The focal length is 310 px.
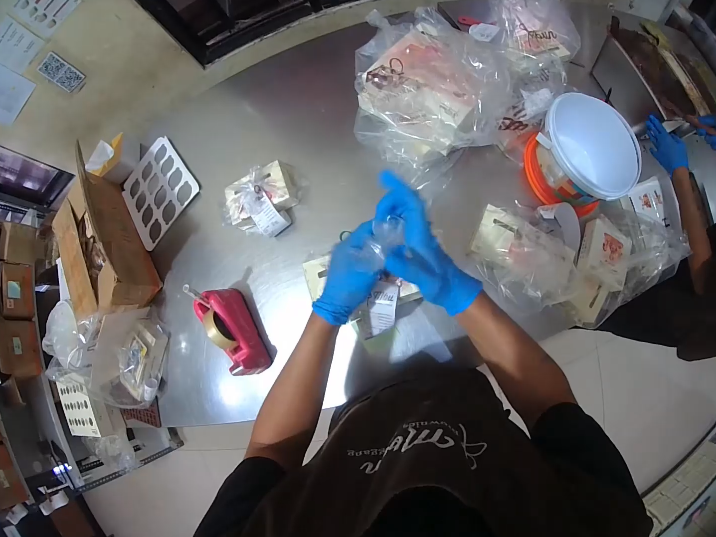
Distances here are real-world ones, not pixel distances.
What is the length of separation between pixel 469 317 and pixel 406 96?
16.20 inches

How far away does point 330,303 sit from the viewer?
0.390 metres

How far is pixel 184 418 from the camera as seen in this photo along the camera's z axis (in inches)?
26.70

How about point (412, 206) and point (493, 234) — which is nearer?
point (412, 206)

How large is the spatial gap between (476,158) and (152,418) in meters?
1.166

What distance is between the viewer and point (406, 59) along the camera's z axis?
19.61 inches

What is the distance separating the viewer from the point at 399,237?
0.361 m

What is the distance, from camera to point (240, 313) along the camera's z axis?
64.5 centimetres

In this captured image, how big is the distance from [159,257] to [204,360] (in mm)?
325

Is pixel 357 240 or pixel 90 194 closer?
pixel 357 240

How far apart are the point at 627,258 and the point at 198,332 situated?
1.046 meters

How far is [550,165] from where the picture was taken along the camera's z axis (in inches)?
19.62

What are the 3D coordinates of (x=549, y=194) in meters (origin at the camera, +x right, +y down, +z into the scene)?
(0.434, -0.167, 0.581)

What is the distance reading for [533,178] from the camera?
58.8cm

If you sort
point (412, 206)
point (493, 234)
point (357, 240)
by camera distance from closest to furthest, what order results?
point (412, 206), point (357, 240), point (493, 234)

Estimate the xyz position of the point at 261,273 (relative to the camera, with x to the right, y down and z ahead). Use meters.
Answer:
(-0.224, 0.012, 0.691)

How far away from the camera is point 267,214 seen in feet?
2.092

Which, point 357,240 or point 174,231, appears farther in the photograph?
point 174,231

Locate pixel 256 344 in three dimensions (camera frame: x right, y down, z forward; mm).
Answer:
(-218, 164, 621)

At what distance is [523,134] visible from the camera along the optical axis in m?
0.575

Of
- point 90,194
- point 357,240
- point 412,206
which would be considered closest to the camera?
point 412,206

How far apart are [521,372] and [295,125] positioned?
0.945 m

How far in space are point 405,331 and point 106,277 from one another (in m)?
0.758
